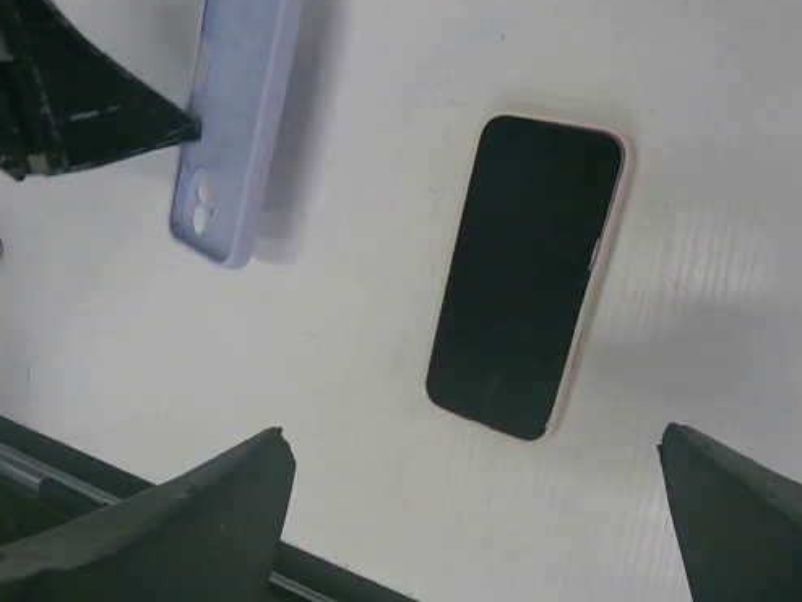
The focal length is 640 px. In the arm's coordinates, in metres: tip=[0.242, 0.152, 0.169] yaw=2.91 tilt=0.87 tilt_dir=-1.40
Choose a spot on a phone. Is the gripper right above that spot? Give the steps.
Phone: pixel (543, 180)
Where the gripper would land: (623, 370)
Error right in the image ≈ -0.035 m
Error up in the image ≈ 0.086 m
Image right, in the arm's axes = (cos(yaw), sin(yaw)) = (cos(2.91), sin(2.91)) = (-0.973, 0.230)
Image up, in the arm's axes = (-sin(yaw), cos(yaw)) = (-0.230, -0.973)
Move = error right * image right + error up * image up = -0.035 * (-0.973, 0.230) + 0.086 * (-0.230, -0.973) = (0.014, -0.092) m
New position = tip + move = (0.242, 0.152) + (0.014, -0.092) = (0.256, 0.060) m
Length of the move = sqrt(0.014^2 + (-0.092)^2) = 0.093 m
Lined up (within 0.02 m)? 0.093 >= 0.02, so no
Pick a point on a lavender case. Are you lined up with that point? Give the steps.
Lavender case: pixel (255, 2)
Where the gripper would land: (623, 370)
Error right in the image ≈ -0.183 m
Error up in the image ≈ 0.183 m
Image right, in the arm's axes = (cos(yaw), sin(yaw)) = (cos(2.91), sin(2.91)) = (-0.973, 0.230)
Image up, in the arm's axes = (-sin(yaw), cos(yaw)) = (-0.230, -0.973)
Move = error right * image right + error up * image up = -0.183 * (-0.973, 0.230) + 0.183 * (-0.230, -0.973) = (0.136, -0.220) m
New position = tip + move = (0.242, 0.152) + (0.136, -0.220) = (0.378, -0.068) m
Length of the move = sqrt(0.136^2 + (-0.220)^2) = 0.259 m
Lined up (within 0.02 m)? 0.259 >= 0.02, so no
